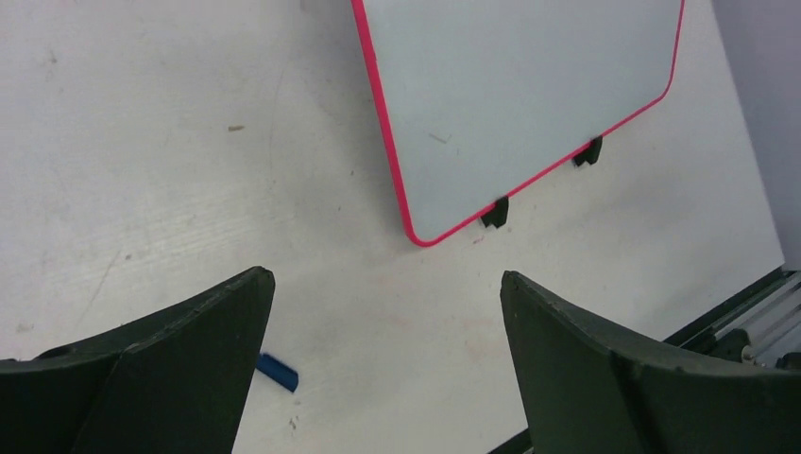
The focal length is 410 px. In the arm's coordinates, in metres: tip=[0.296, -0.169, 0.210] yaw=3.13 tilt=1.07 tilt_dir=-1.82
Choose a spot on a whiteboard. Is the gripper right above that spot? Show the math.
Whiteboard: pixel (510, 78)
Spot straight below the gripper: (296, 282)
Gap right in the image ≈ 0.146 m
Gap up in the image ≈ 0.163 m
Image right, in the arm's axes = (cos(yaw), sin(yaw)) = (cos(3.13), sin(3.13)) = (-1.000, 0.012)
Image up, in the arm's axes = (-sin(yaw), cos(yaw)) = (-0.012, -1.000)
Move = gap right × image right + gap up × image up = 0.146 × (-1.000, 0.012) + 0.163 × (-0.012, -1.000) = (-0.148, -0.161) m
Target = tip + move = (0.296, -0.169) + (-0.148, -0.161) = (0.148, -0.330) m
Distance to move = √((-0.148)² + (-0.161)²) = 0.219 m
Lined up (within 0.02 m)? 0.219 ≥ 0.02, so no
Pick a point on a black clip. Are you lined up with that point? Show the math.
Black clip: pixel (587, 156)
Spot straight below the gripper: (296, 282)
Gap right in the image ≈ 0.304 m
Gap up in the image ≈ 0.140 m
Image right, in the arm's axes = (cos(yaw), sin(yaw)) = (cos(3.13), sin(3.13)) = (-1.000, 0.012)
Image up, in the arm's axes = (-sin(yaw), cos(yaw)) = (-0.012, -1.000)
Move = gap right × image right + gap up × image up = 0.304 × (-1.000, 0.012) + 0.140 × (-0.012, -1.000) = (-0.306, -0.136) m
Target = tip + move = (0.296, -0.169) + (-0.306, -0.136) = (-0.010, -0.305) m
Distance to move = √((-0.306)² + (-0.136)²) = 0.335 m
Lined up (within 0.02 m)? 0.335 ≥ 0.02, so no
